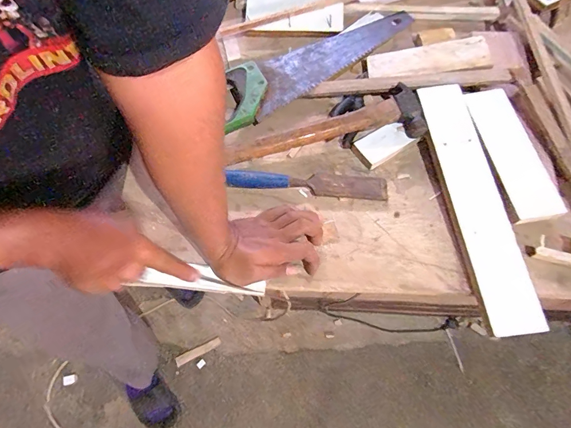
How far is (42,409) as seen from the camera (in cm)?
104.9

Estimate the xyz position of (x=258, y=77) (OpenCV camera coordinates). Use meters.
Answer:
(-0.046, -0.226, 0.606)

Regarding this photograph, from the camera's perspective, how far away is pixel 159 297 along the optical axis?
119.3cm

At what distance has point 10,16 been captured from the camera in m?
0.225

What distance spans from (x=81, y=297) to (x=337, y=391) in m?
0.900

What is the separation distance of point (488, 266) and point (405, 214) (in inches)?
4.82

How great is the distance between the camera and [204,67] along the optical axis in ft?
0.995

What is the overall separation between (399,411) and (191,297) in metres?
0.717

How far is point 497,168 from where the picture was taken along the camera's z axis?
20.73 inches

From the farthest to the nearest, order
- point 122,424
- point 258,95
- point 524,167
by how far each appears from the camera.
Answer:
point 122,424 > point 258,95 > point 524,167

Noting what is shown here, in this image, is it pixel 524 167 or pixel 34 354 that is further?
pixel 34 354

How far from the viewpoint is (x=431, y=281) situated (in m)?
0.488

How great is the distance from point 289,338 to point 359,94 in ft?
2.646

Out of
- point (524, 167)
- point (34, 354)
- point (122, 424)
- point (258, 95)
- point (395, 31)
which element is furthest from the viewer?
point (34, 354)

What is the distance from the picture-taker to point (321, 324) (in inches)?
45.91

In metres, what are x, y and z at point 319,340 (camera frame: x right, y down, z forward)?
(0.105, 0.406, 1.153)

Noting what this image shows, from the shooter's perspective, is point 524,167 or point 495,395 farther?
point 495,395

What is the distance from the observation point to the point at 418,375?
3.629ft

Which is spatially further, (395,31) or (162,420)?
(162,420)

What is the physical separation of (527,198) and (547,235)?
0.066 meters

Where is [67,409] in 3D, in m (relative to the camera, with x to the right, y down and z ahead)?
(-0.648, 0.584, 1.019)

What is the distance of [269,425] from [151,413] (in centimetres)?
34.8

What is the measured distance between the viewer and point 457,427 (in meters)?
1.027
